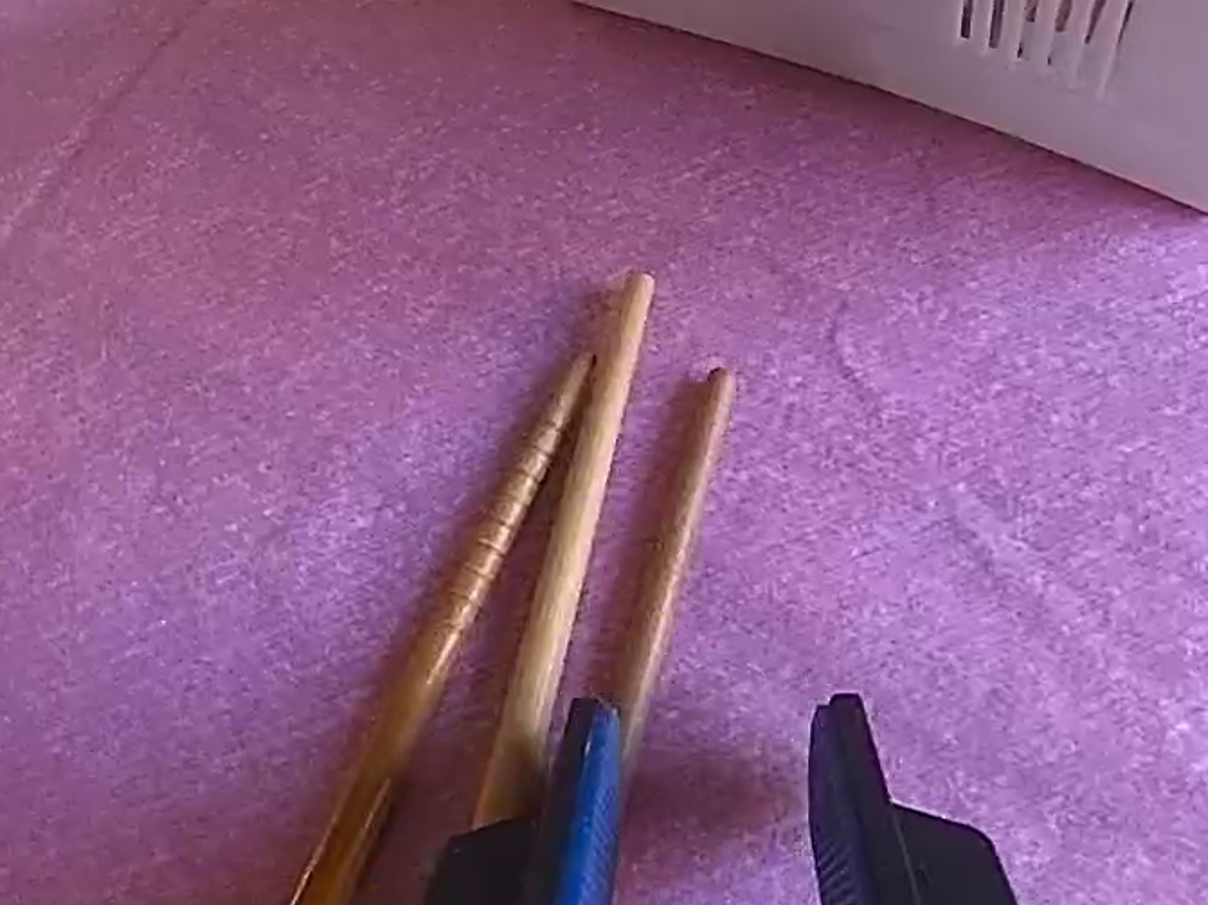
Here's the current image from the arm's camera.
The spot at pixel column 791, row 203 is 0.0cm above the tabletop.
